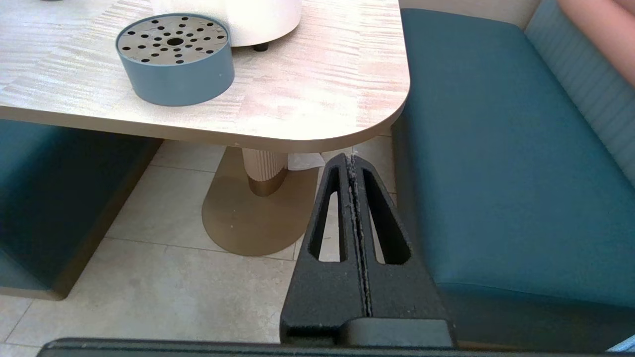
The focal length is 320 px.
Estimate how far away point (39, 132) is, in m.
0.749
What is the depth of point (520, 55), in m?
1.113
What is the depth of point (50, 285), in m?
0.852
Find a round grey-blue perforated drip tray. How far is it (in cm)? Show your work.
Location: (172, 46)
Edges: (124, 67), (230, 52)
Apparent size = √((230 − 124)² + (67 − 52)²) = 107 px
Real size ≈ 11.2 cm
Distance = focal length × real size / apparent size = 320 × 11.2 / 107 = 33.5 cm
